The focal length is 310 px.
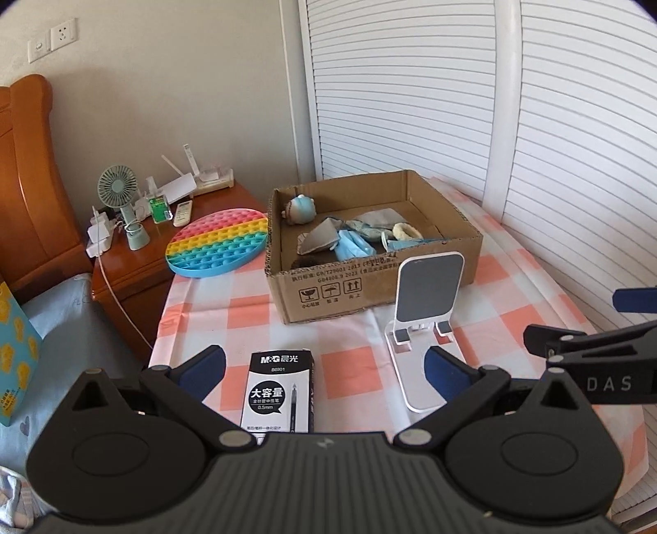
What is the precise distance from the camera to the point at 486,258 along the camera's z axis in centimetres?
41.5

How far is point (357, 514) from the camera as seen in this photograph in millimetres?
39

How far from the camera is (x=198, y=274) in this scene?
0.443 meters

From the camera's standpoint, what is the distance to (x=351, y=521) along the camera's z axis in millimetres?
37

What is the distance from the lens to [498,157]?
18.04 inches

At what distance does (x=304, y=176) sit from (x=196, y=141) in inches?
17.59

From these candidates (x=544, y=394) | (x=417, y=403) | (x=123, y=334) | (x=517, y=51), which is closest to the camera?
(x=544, y=394)

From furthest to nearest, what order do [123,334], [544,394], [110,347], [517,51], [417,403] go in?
[123,334], [110,347], [517,51], [417,403], [544,394]

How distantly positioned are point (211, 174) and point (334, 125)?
0.425m

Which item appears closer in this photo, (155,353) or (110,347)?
(155,353)

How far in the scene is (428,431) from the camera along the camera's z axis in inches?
2.42

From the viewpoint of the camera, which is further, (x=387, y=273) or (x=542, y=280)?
(x=542, y=280)

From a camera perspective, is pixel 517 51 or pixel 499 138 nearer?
pixel 517 51

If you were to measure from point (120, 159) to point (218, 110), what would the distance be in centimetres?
35.5

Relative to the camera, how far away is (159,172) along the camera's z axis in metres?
0.850

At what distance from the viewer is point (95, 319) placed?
540 mm

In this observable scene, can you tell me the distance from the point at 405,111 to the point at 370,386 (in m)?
0.641

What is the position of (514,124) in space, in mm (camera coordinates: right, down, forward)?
(321, -258, 399)

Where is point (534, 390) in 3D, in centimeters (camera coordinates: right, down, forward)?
(6.1, 3.3, 6.9)

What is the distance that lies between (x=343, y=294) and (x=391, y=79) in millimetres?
597

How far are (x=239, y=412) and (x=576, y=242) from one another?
0.555 metres

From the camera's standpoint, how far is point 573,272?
40.8 centimetres

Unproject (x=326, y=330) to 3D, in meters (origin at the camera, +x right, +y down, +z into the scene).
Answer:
(0.002, 0.062, 0.351)
